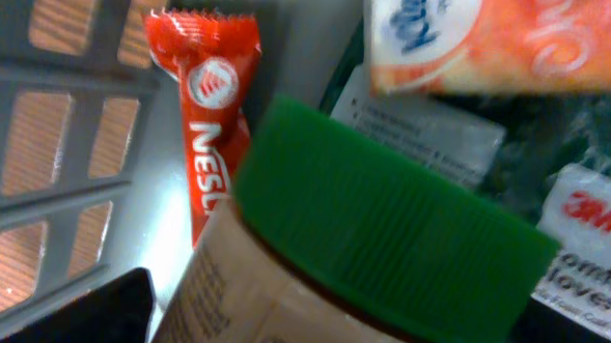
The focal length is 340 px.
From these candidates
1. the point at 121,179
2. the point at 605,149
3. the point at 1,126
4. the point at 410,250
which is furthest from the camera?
the point at 121,179

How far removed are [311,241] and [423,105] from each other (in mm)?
75

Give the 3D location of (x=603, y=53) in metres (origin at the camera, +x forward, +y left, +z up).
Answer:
(0.076, -0.068, 0.027)

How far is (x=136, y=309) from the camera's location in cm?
8.6

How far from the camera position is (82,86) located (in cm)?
9.1

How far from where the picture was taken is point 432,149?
4.43 inches

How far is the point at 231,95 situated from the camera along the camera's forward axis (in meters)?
0.104

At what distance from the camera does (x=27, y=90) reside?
3.02 inches

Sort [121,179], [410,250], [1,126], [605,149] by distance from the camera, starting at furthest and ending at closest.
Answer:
[121,179] → [605,149] → [1,126] → [410,250]

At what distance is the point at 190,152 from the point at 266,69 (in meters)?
0.040

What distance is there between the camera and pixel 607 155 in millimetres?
99

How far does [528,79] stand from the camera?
0.081 m

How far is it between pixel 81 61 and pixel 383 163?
84 mm

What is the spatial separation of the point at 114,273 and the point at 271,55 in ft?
0.355

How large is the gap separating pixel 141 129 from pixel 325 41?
7.2 cm

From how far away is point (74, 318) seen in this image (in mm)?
65

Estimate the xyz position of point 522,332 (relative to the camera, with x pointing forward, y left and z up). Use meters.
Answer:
(0.070, -0.045, -0.033)

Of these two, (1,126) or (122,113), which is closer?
(1,126)

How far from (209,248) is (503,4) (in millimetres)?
86

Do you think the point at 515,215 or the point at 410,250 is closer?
the point at 410,250

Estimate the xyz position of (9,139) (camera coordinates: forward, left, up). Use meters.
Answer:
(0.077, 0.069, 0.007)

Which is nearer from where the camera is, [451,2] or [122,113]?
[451,2]

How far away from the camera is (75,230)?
109mm
